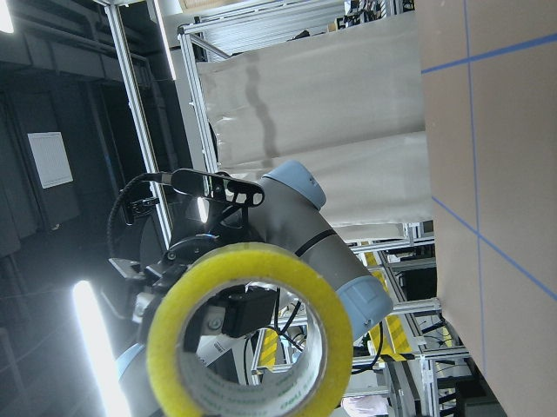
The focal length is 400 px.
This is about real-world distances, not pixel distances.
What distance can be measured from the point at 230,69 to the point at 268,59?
18.4 cm

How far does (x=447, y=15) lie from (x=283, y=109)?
1000mm

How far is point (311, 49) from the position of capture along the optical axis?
177.9cm

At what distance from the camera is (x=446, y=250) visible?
4.078 ft

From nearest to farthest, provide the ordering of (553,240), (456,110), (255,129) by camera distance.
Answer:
(553,240)
(456,110)
(255,129)

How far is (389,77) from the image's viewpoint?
5.709 ft

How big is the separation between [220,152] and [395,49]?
921mm

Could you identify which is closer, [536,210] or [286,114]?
[536,210]

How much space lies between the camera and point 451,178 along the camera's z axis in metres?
1.093

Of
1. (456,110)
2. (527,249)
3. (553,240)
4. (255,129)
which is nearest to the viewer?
(553,240)

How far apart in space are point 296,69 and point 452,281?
1.129m

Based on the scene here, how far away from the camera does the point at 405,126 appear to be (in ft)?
5.838

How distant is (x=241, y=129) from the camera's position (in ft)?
6.325

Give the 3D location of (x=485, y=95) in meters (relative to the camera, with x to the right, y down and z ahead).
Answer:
(0.416, -0.224, 0.807)

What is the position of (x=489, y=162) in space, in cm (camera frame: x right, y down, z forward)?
(44.0, -9.2, 83.6)

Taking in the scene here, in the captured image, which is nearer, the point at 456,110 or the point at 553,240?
the point at 553,240

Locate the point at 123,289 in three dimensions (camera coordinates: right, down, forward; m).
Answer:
(-0.125, 0.067, 0.323)

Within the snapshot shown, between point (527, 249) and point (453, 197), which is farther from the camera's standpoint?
point (453, 197)

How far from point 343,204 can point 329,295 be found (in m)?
1.655

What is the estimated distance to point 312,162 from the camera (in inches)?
74.37

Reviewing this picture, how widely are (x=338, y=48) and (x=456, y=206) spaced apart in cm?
99.0

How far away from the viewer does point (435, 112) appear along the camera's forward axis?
115.5 centimetres

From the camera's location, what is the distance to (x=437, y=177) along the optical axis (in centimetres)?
122.4
